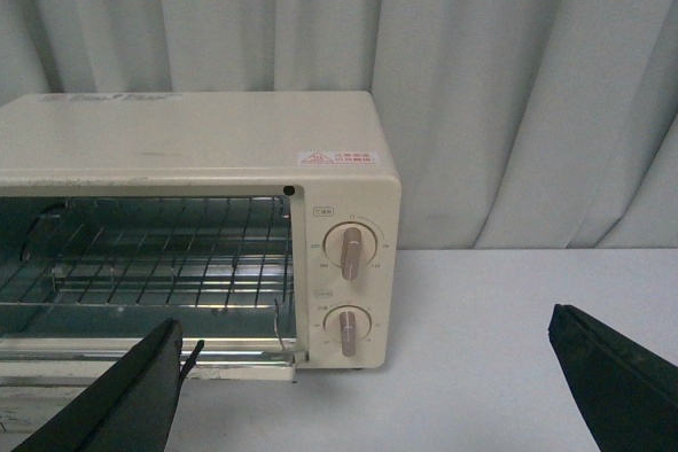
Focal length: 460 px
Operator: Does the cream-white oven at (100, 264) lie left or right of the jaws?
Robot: Compared with the jaws, the cream-white oven at (100, 264) is off to the left.
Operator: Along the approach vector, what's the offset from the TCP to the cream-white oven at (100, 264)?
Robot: Looking down the gripper's axis, the fingertips are behind the cream-white oven at (100, 264) by 31.1 centimeters.
